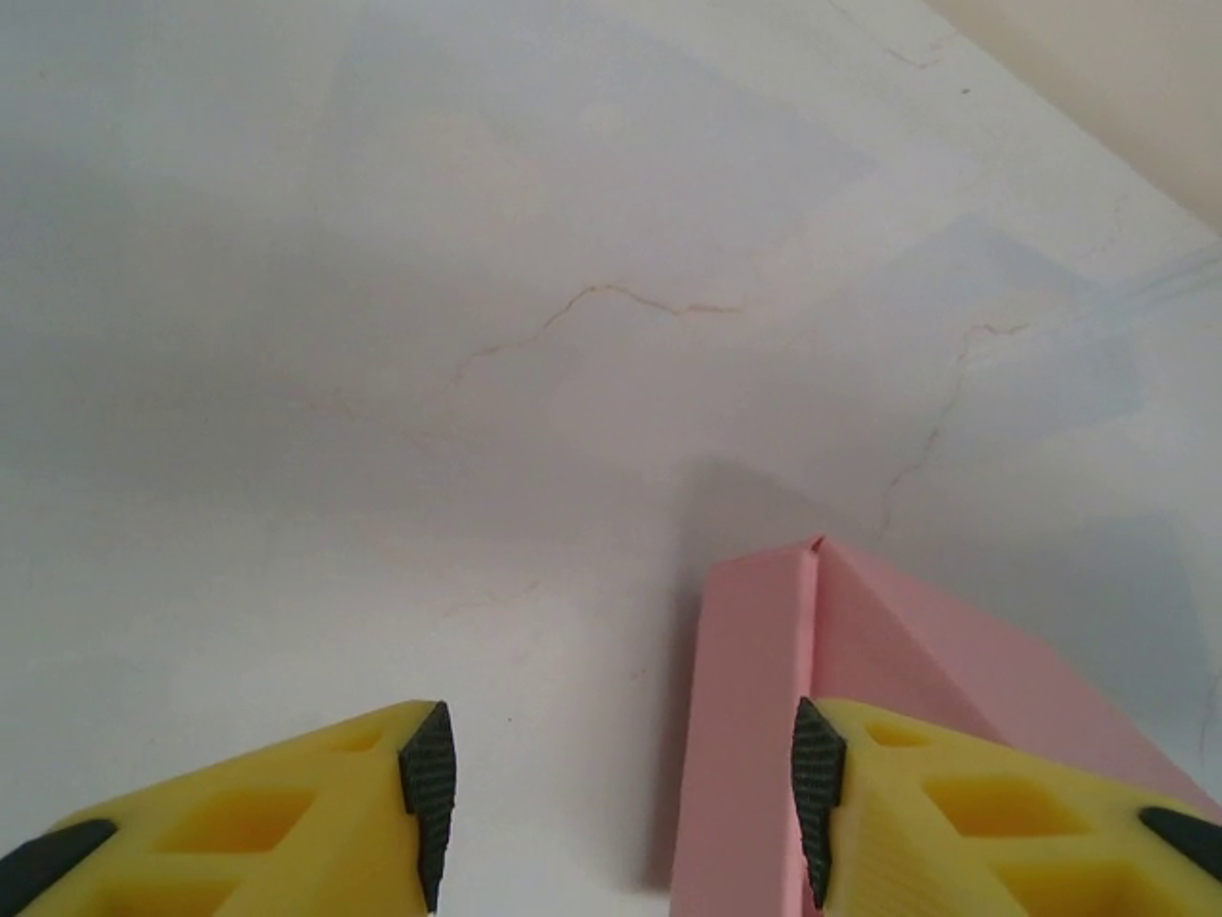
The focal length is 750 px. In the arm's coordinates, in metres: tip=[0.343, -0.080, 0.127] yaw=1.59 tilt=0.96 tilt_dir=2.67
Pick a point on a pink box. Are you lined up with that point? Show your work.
Pink box: at (816, 619)
Going straight down, the gripper lands at: (364, 740)
Gap right in the picture ≈ 0.098 m
Gap up in the picture ≈ 0.028 m
Picture right, in the arm's axes = (cos(yaw), sin(yaw)) = (cos(1.59), sin(1.59)) = (-0.019, 1.000)
Picture up, in the arm's axes = (-sin(yaw), cos(yaw)) = (-1.000, -0.019)
Move = gap right × picture right + gap up × picture up = 0.098 × (-0.019, 1.000) + 0.028 × (-1.000, -0.019) = (-0.030, 0.097) m
Goal = tip + move = (0.343, -0.080) + (-0.030, 0.097) = (0.313, 0.017) m
Distance to move = √((-0.030)² + 0.097²) = 0.102 m
Lined up (within 0.02 m)? 0.102 ≥ 0.02, so no
